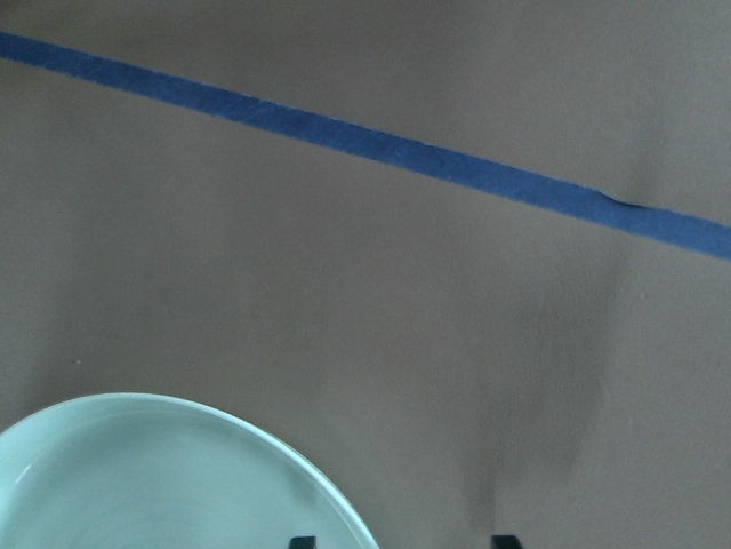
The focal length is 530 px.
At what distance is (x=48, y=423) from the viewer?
18.3 cm

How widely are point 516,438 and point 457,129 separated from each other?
0.100 meters

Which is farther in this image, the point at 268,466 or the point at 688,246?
the point at 268,466

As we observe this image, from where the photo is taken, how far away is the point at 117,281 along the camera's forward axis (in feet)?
0.642

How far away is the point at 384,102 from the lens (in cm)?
17.6

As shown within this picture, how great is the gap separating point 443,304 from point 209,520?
0.361 feet

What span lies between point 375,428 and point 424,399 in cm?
1.9

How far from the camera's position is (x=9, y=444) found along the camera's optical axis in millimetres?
184

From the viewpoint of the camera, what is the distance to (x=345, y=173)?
0.179 meters

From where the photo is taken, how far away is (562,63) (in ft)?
0.542

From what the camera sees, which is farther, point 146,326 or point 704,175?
point 146,326

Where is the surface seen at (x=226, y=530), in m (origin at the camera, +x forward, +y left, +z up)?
(0.183, 0.048, -0.087)

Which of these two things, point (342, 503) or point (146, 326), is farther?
point (146, 326)

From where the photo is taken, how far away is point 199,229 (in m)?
0.189

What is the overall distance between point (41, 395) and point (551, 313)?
188 mm

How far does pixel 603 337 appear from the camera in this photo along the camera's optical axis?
0.163m

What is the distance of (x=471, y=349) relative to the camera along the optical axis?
17.1 centimetres

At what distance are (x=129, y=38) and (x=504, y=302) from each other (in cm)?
16.4

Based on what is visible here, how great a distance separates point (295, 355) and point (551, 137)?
0.358ft

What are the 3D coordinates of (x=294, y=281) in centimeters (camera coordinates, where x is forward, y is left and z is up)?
(18.2, 2.5, -0.1)

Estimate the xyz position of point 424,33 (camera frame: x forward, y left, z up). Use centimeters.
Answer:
(17.3, -1.9, 8.0)
